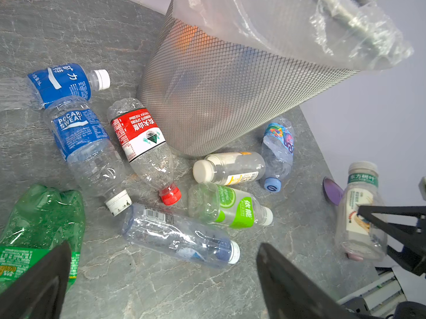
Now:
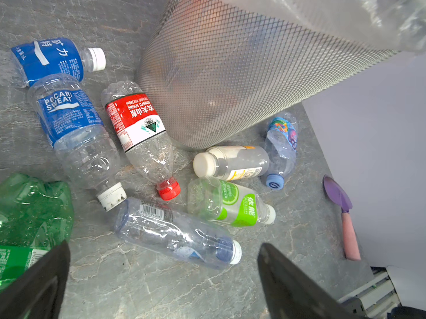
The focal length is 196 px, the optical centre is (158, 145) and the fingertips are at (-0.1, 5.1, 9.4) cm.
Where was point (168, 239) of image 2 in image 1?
[169, 240]
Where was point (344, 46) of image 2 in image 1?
[312, 67]
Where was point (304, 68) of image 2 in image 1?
[282, 85]
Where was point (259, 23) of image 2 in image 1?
[239, 50]
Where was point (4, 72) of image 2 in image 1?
[24, 97]
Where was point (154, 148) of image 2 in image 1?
[156, 157]
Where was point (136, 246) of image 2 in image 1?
[142, 248]
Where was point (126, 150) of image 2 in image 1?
[130, 161]
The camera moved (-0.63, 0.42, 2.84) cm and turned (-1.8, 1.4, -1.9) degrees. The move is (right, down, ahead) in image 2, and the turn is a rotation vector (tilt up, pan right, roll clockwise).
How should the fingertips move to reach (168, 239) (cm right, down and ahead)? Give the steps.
In image 1: (169, 240)
Lens distortion: small
With the camera's turn undone = (169, 240) rotated by (1.8, -1.4, 1.9) degrees = (161, 233)
Shift in x = 161 - 168 = -7 px, too small to triangulate
Estimated depth: about 23.0 cm
Right of the camera: about 1.2 cm
Down from the camera: about 10.3 cm
From the fingertips = (right, down, depth) - fingertips = (1.2, 10.3, 23.0) - (-0.1, 5.1, 9.4) = (1.3, 5.2, 13.6) cm
Would the fingertips close on that exact spot? no
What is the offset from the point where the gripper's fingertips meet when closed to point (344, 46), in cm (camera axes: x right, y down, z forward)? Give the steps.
In image 1: (312, 67)
Lens distortion: small
With the camera's turn undone = (312, 67) rotated by (1.8, -1.4, 1.9) degrees = (309, 66)
Shift in x = 309 - 344 = -35 px
Pixels from centre = 309 - 158 = 151 px
Depth = (focal length * move right - pixels from centre * move ahead) / shift = (196 * (-0.63) - 151 * 2.84) / (-35) = (-123.48 - 428.84) / (-35) = -552.32 / (-35) = 15.8 cm
Right of the camera: about 15.0 cm
Down from the camera: about -7.5 cm
From the fingertips = (right, down, depth) - fingertips = (15.0, -7.5, 15.8) - (-0.1, 5.1, 9.4) = (15.1, -12.6, 6.4) cm
Would the fingertips close on that exact spot? no
